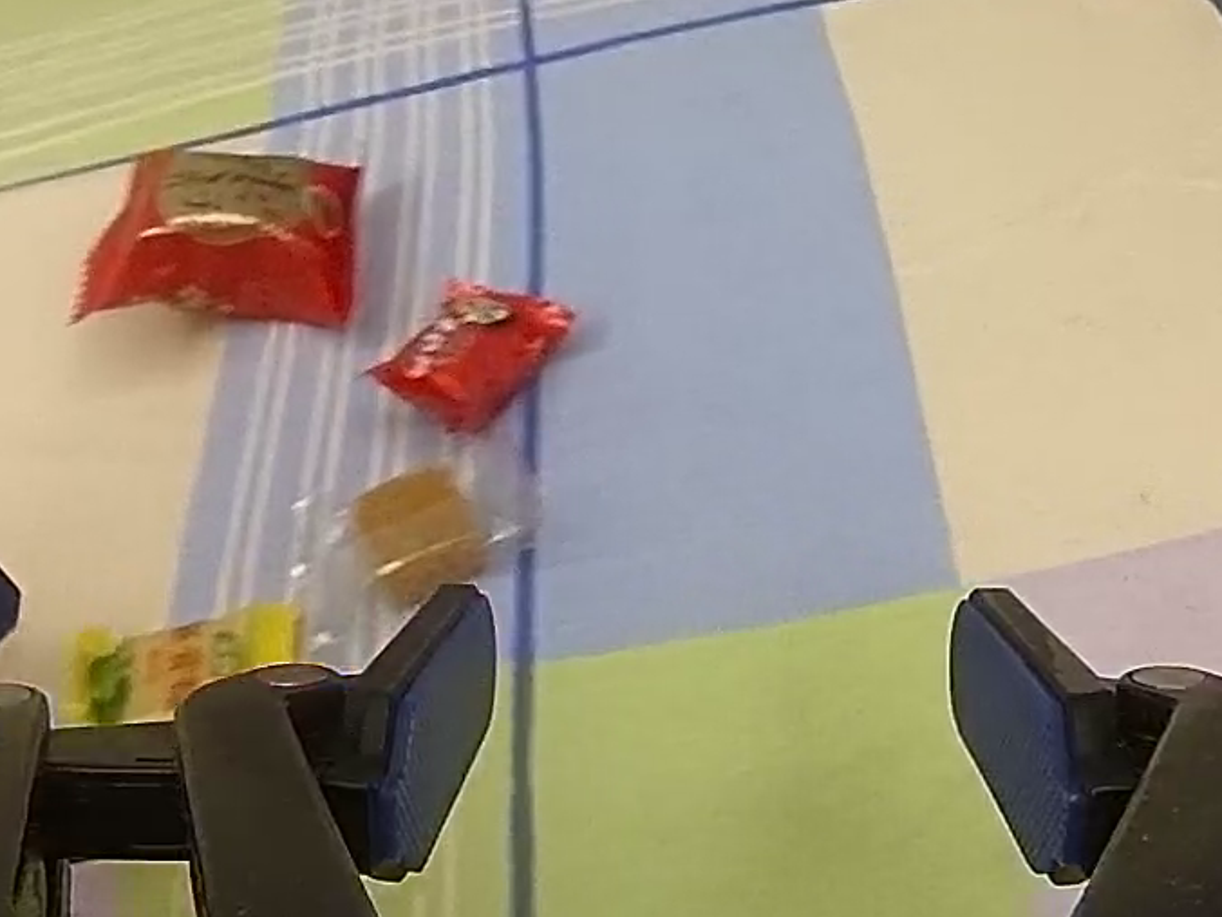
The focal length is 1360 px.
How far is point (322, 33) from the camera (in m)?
0.376
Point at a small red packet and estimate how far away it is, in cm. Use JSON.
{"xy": [487, 342], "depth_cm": 26.5}
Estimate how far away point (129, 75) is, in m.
0.380
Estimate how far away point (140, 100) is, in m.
0.369
